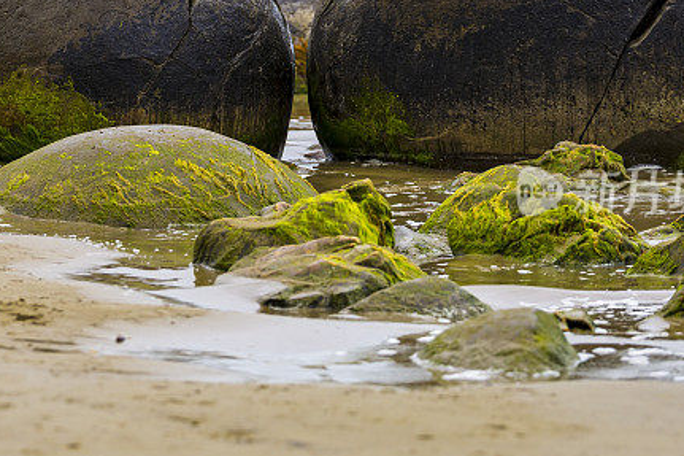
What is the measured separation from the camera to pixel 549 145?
7.49 metres

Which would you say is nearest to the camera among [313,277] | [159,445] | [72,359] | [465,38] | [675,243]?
[159,445]

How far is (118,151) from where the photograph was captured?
5.93m

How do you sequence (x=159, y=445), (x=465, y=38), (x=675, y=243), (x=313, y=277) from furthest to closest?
(x=465, y=38) → (x=675, y=243) → (x=313, y=277) → (x=159, y=445)

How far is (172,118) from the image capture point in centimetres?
721

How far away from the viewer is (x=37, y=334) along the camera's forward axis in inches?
143

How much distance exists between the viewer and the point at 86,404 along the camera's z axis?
112 inches

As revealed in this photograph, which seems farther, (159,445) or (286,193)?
(286,193)

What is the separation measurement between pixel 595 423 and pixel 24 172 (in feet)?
12.0

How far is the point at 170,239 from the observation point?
547cm

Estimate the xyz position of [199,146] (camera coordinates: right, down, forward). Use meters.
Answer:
(-0.64, -0.36, 6.03)

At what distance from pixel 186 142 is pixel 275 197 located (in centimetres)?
48

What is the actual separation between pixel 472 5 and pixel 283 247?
9.83ft

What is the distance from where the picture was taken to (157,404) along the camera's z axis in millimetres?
2920

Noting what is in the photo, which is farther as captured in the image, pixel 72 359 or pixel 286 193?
pixel 286 193

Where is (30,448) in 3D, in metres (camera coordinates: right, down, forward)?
(-0.58, 0.41, 2.51)

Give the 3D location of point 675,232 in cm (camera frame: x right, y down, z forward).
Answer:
(141, 2, 589)

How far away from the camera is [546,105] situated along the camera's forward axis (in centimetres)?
743

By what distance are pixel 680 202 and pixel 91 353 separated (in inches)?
161

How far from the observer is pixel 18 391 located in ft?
9.56

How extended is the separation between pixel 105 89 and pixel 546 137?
2401 mm

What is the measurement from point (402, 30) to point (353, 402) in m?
4.73

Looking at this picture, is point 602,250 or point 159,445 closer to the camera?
point 159,445
